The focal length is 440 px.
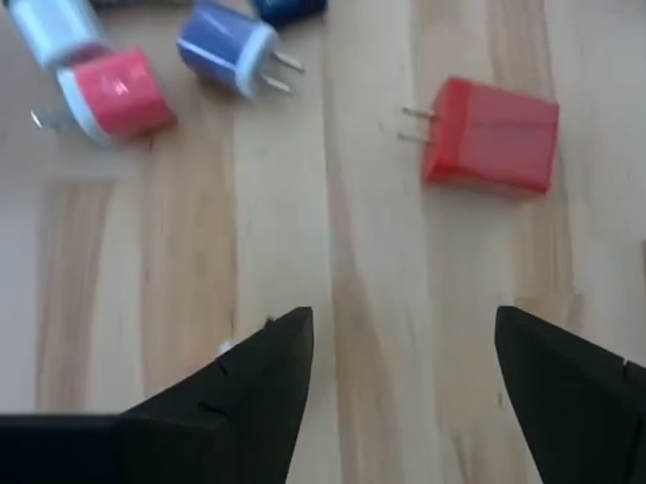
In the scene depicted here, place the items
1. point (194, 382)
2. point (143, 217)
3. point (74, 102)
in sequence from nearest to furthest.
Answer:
point (194, 382)
point (74, 102)
point (143, 217)

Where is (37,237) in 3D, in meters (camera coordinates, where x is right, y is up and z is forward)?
(-0.126, 0.002, 0.207)

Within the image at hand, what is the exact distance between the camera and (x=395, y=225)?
21.0 cm

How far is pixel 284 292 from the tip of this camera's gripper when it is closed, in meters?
0.106

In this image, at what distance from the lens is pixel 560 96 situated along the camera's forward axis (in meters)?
0.219

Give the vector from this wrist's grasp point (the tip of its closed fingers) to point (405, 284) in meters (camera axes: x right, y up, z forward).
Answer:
(0.018, 0.000, 0.099)

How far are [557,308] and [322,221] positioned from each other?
125mm

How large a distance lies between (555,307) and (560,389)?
15.3cm

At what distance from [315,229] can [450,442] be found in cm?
12.0

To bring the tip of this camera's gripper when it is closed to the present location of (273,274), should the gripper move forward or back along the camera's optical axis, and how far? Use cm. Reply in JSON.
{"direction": "forward", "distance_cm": 9.9}

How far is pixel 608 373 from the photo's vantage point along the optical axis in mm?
65

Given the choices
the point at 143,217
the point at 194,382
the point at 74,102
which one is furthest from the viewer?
the point at 143,217

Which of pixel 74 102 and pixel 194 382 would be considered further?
pixel 74 102

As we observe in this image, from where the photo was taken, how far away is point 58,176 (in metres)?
0.209

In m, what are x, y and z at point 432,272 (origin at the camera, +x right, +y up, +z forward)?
(0.054, -0.015, 0.208)

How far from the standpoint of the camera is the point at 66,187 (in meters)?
0.209

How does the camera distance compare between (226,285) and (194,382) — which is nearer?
(194,382)

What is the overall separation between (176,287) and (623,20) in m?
0.274

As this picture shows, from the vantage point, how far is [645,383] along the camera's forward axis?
61 mm

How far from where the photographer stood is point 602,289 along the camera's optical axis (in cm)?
20.8

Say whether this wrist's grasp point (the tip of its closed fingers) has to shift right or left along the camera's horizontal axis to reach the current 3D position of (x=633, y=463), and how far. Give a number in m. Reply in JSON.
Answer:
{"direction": "right", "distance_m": 0.021}

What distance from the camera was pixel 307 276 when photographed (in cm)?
20.7

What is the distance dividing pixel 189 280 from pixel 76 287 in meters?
0.049

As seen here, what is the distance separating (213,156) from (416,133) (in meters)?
0.099

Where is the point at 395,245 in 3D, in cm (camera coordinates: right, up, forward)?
(3.5, -0.2, 20.9)

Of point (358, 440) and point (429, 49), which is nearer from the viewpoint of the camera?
point (358, 440)

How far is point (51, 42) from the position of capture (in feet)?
0.612
